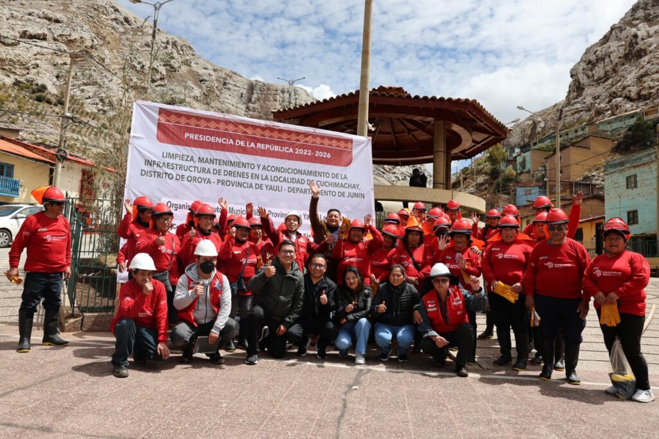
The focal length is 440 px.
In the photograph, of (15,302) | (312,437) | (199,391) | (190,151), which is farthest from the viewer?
(15,302)

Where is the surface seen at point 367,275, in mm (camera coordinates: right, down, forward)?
(507, 758, 5887)

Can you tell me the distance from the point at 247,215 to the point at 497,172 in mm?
68321

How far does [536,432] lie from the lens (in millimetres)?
3242

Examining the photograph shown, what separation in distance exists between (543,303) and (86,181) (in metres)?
10.6

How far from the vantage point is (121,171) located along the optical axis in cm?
987

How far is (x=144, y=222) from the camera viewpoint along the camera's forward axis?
552cm

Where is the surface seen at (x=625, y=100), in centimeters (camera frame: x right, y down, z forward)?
(5007, -2017, 7388)

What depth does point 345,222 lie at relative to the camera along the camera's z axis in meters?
6.04

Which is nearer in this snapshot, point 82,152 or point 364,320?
point 364,320

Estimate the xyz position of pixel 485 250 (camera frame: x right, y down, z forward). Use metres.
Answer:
(2.00, 0.39, 5.60)

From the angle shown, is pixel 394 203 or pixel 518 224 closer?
pixel 518 224

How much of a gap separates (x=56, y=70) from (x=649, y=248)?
240 ft

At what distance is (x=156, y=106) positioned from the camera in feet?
21.0

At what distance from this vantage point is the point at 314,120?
475 inches

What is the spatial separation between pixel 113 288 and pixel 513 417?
5989mm

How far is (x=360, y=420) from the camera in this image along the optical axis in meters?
3.37

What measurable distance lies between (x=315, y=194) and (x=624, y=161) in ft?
120

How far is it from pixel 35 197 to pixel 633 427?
7425mm

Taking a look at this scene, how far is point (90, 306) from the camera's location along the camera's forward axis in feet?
21.8

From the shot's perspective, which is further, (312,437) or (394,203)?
(394,203)

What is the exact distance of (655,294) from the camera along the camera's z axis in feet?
34.5

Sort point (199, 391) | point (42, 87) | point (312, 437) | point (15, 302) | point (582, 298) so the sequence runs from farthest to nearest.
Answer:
point (42, 87) > point (15, 302) > point (582, 298) > point (199, 391) > point (312, 437)
